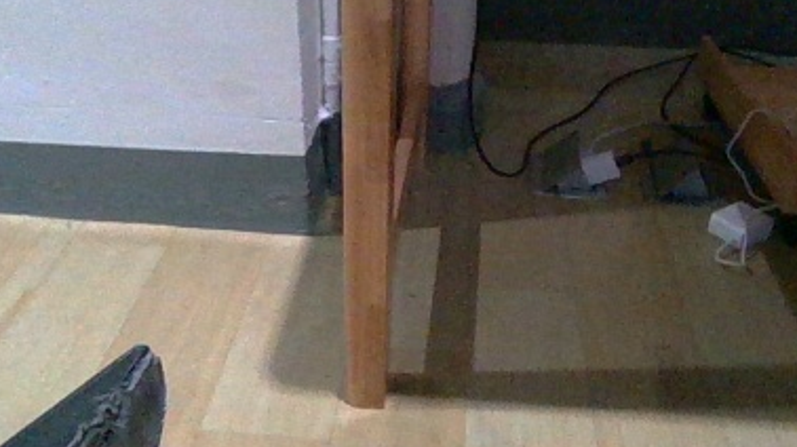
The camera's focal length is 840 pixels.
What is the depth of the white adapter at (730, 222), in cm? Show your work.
Real size ≈ 6.7 cm
Endpoints: (712, 213), (763, 239)
Size in pixels = √((763 - 712)² + (239 - 213)²) = 57 px
Depth = focal length × real size / size in pixels = 840 × 6.7 / 57 = 98.7 cm
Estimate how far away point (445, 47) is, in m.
1.15
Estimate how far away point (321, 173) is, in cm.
100.2
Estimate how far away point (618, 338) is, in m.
0.88
